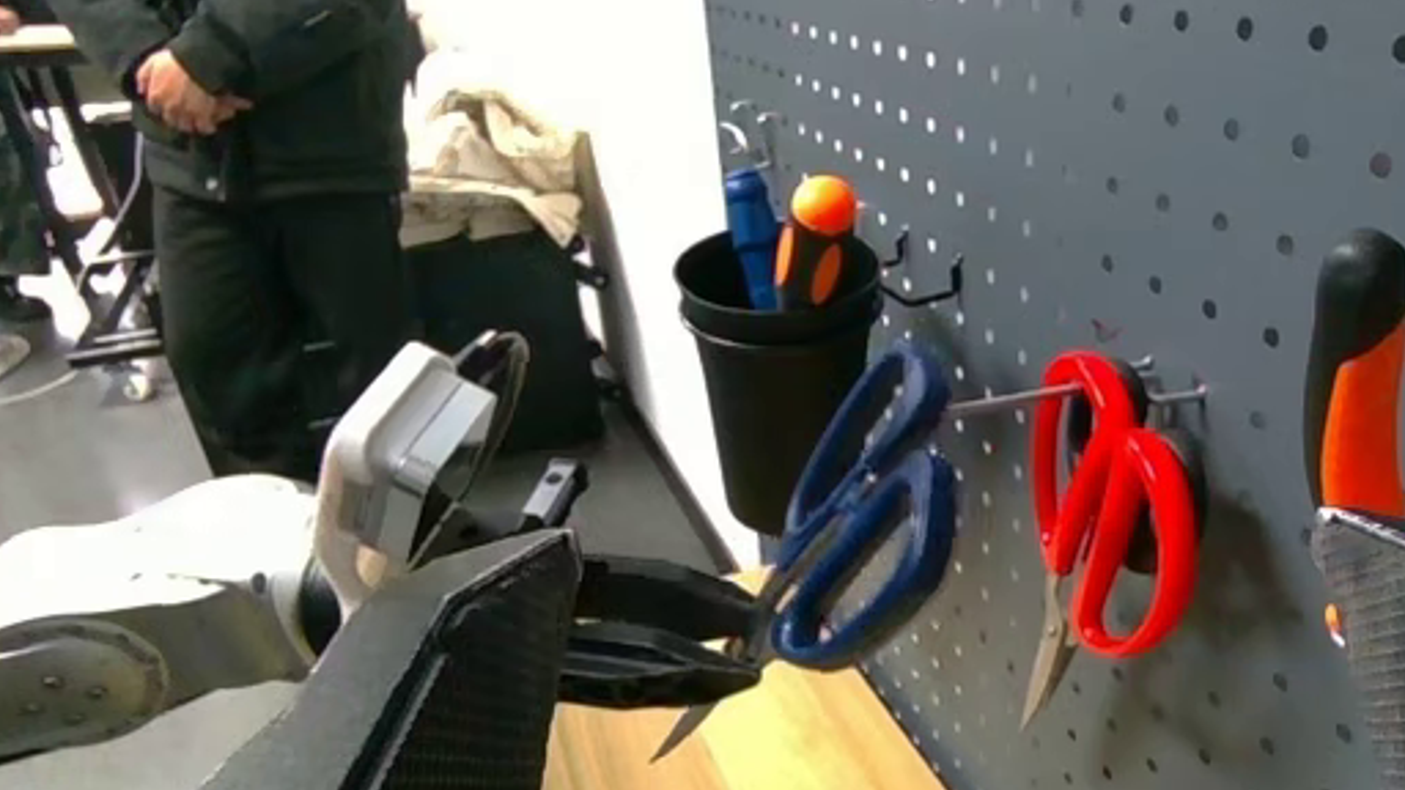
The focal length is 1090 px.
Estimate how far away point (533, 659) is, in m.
0.088
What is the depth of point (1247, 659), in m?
0.306
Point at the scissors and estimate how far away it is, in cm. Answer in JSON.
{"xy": [874, 481], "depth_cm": 27.0}
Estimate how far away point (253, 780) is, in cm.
6.3
